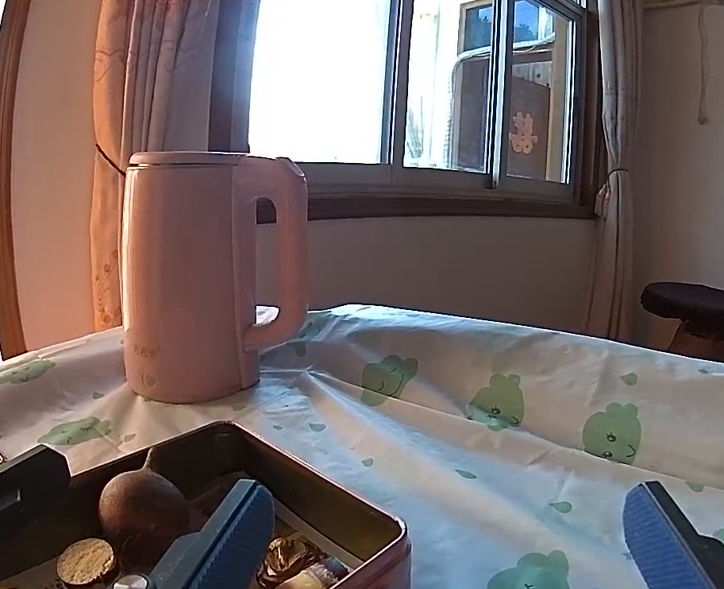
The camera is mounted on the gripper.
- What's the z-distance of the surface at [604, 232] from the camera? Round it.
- 7 ft.
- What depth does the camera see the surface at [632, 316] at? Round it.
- 7 ft.
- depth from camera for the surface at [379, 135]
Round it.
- 5 ft.
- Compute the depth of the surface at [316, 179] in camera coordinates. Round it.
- 4 ft.
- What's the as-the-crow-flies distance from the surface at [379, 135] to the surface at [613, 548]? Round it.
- 5 ft.
